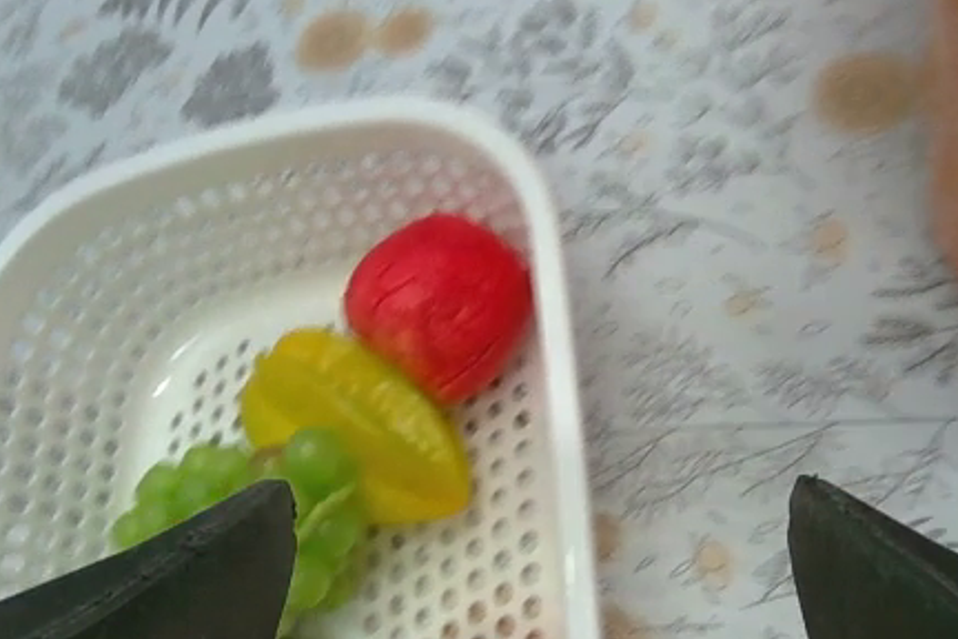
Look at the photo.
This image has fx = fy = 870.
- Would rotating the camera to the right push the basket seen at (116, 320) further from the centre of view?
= yes
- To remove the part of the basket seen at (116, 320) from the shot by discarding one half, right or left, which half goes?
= left
